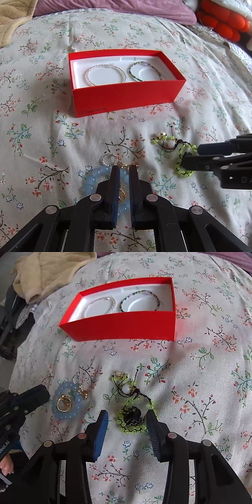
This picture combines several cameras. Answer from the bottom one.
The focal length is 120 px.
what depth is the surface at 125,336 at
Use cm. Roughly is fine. Approximately 18 centimeters
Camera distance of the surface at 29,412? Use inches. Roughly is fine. Approximately 4 inches
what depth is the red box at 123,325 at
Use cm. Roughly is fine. Approximately 15 centimeters
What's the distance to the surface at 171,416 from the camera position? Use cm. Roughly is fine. Approximately 12 centimeters
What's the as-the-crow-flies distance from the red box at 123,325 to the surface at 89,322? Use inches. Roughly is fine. Approximately 2 inches
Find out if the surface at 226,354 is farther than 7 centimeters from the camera Yep
